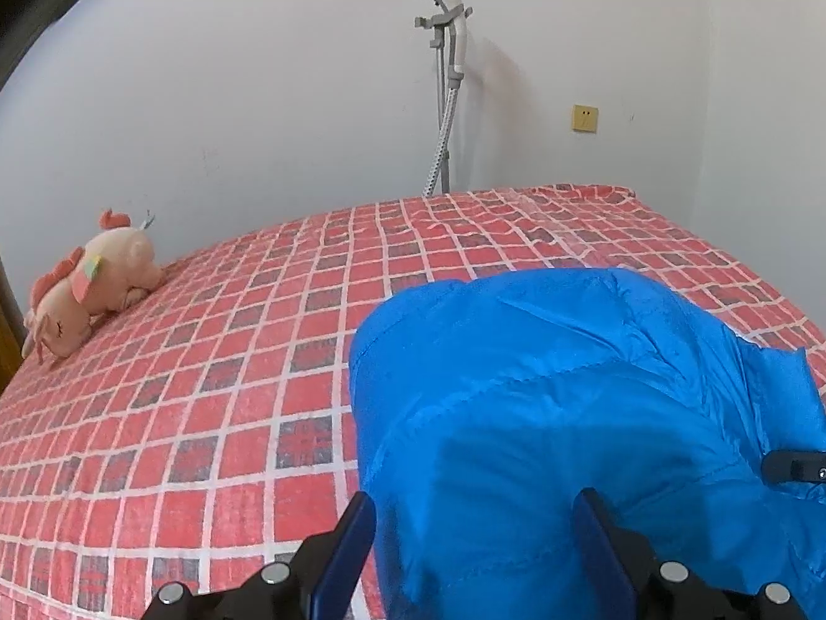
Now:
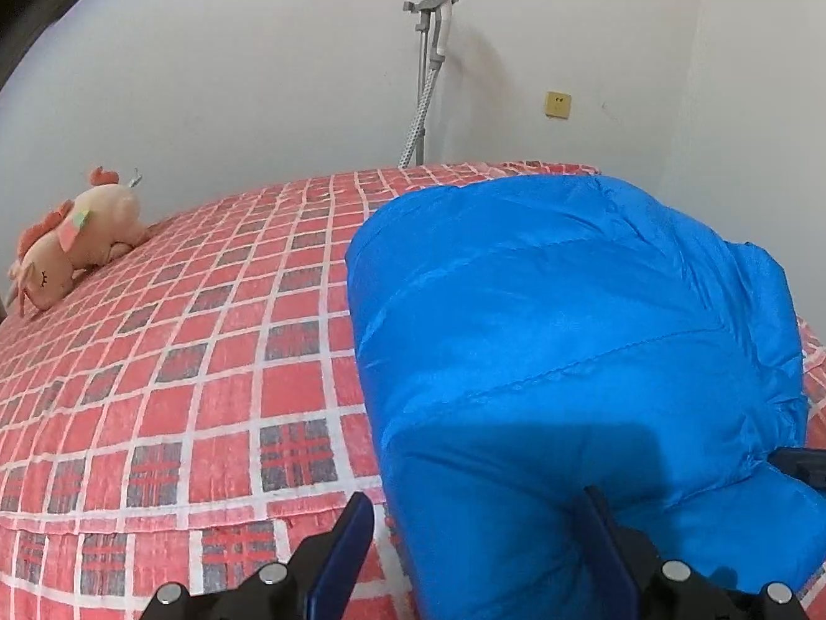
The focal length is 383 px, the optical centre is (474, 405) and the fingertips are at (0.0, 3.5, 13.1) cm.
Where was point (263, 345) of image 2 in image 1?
[274, 446]
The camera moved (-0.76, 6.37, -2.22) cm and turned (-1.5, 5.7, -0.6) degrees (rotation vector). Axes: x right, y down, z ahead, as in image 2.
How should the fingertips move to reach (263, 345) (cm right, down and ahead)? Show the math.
Match in image 1: (274, 446)
Lens distortion: too large to triangulate
Depth ≈ 24.2 cm
Right of the camera ≈ -15.1 cm
Down from the camera ≈ -4.3 cm
Offset = (right, down, depth) - fingertips = (-15.1, -4.3, 24.2) - (0.0, 3.5, 13.1) = (-15.1, -7.8, 11.1) cm
Would the fingertips close on that exact spot? no
